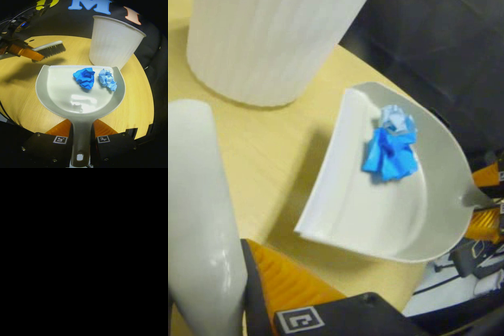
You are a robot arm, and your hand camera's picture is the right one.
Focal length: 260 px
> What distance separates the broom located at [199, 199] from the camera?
~11.0 cm
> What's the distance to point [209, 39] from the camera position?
~22.2 cm
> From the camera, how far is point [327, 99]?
~41.4 cm
